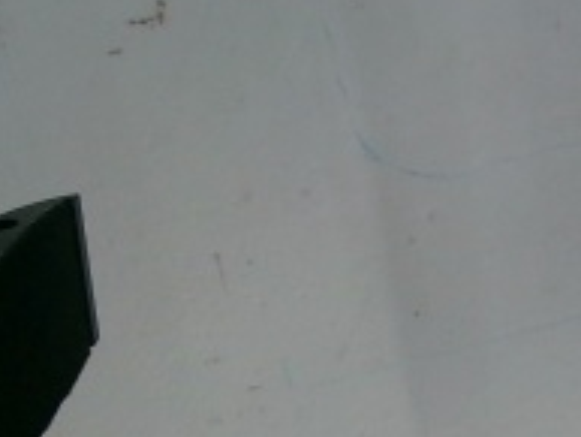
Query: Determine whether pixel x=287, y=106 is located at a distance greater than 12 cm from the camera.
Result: yes
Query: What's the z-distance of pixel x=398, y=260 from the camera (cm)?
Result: Approximately 26 cm.
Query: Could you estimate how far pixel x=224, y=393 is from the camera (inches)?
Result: Somewhere near 11 in.
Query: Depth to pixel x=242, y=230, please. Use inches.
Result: I'd say 10 in.
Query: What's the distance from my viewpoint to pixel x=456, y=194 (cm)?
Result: Somewhere near 25 cm.
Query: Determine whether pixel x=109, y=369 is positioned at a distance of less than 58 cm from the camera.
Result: yes
